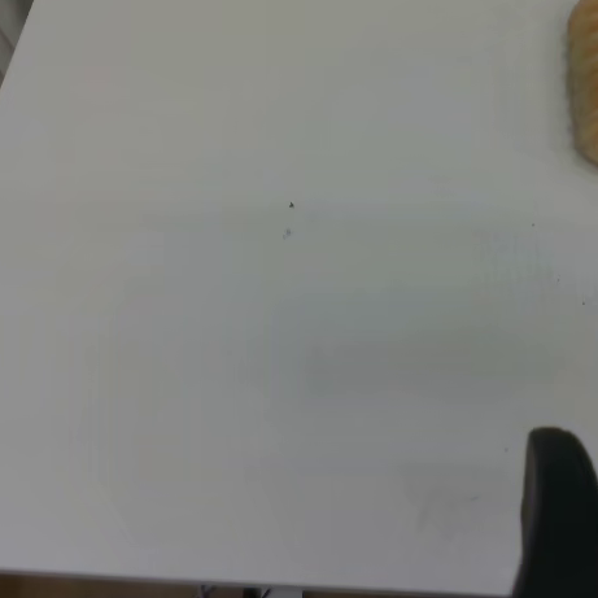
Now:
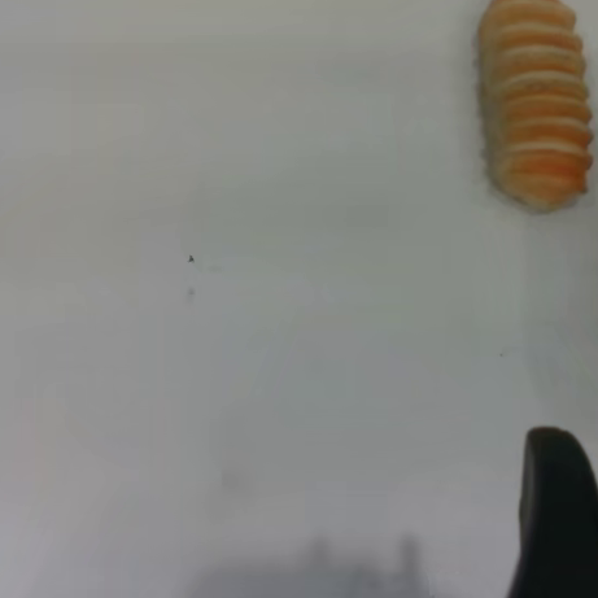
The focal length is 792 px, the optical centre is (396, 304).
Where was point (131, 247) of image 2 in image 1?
[240, 193]
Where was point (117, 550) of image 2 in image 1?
[205, 454]
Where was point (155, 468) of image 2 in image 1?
[246, 384]
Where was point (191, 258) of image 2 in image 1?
[293, 205]
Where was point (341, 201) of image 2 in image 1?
[434, 164]
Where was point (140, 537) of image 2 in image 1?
[228, 444]
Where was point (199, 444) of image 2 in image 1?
[289, 365]
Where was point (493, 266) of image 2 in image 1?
[578, 226]
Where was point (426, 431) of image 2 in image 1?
[508, 368]
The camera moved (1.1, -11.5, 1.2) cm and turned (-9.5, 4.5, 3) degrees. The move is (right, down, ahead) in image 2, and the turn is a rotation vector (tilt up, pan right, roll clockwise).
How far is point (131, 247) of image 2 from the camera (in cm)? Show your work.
Match in image 1: (240, 193)
Lens distortion: small
With the camera's turn undone = (240, 193) rotated by (9.5, -4.5, -3) degrees = (157, 62)
Parallax in y = 62 − 247 = -185 px
Pixels from centre = 62 − 304 = -242 px
Depth = (focal length × move down − pixels from centre × move ahead) / parallax = (792 × (-11.5) − (-242) × 1.2) / (-185) = (-9108 − (-290.4)) / (-185) = -8817.6 / (-185) = 47.7 cm
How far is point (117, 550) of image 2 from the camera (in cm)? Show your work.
Match in image 1: (205, 454)
Lens distortion: small
With the camera's turn undone = (205, 454) rotated by (9.5, -4.5, -3) degrees = (147, 334)
Parallax in y = 334 − 550 = -216 px
Pixels from centre = 334 − 304 = 30 px
Depth = (focal length × move down − pixels from centre × move ahead) / parallax = (792 × (-11.5) − 30 × 1.2) / (-216) = (-9108 − 36) / (-216) = -9144 / (-216) = 42.3 cm
